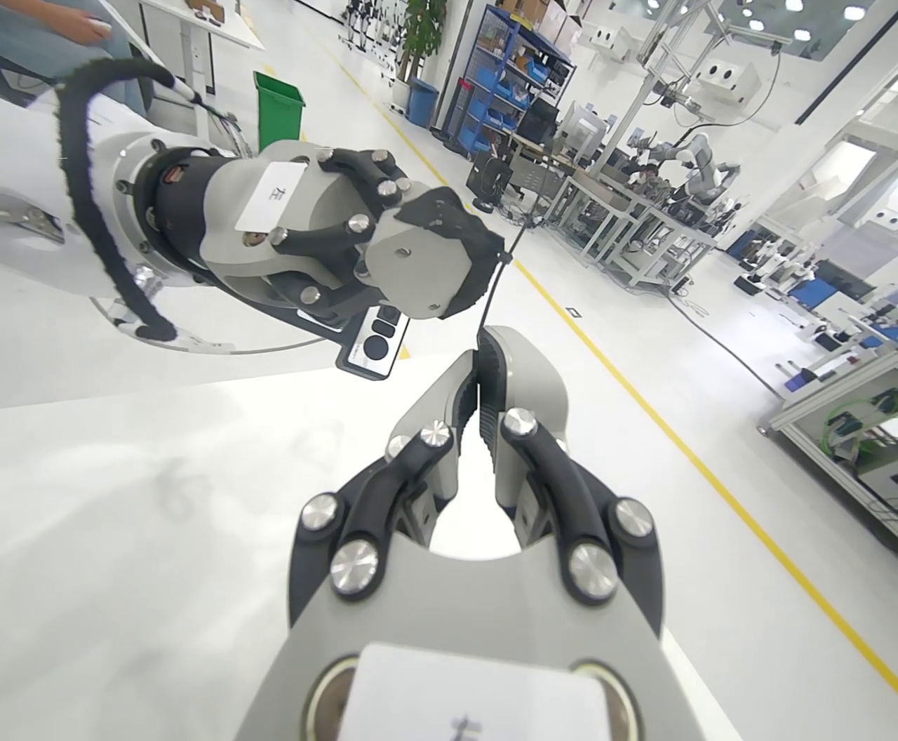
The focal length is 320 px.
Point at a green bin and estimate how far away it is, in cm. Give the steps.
Pixel: (282, 104)
Opposite edges: (258, 111), (302, 108)
Apparent size = sqrt((302 - 258)**2 + (111 - 108)**2) = 44 px
Actual size ~ 24.6 cm
Distance = focal length * actual size / apparent size = 320 * 24.6 / 44 = 178.9 cm
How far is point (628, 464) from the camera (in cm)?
155.5
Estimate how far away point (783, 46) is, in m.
4.062
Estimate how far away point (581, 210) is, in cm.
410.2
